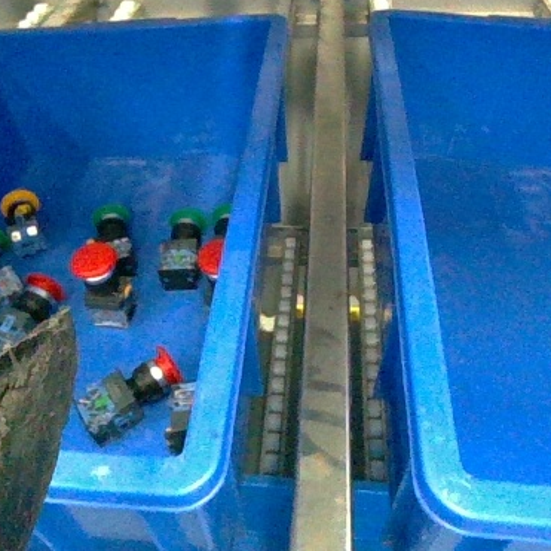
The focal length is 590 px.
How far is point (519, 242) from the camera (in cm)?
60.3
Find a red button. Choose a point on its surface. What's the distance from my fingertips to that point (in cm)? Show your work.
Where the fingertips would meet: at (309, 334), depth ≈ 10.0 cm
Red button: at (95, 260), depth ≈ 49.7 cm
Forward = object depth - fingertip depth = 49.7 - 10.0 = 39.7 cm
Right of the fingertips ≈ -14.9 cm
Down from the fingertips ≈ 2.7 cm
Straight-line distance = √(forward² + right² + down²) = √(39.7² + (-14.9)² + 2.7²) = 42.5 cm
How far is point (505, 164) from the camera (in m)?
0.696
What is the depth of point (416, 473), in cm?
24.7
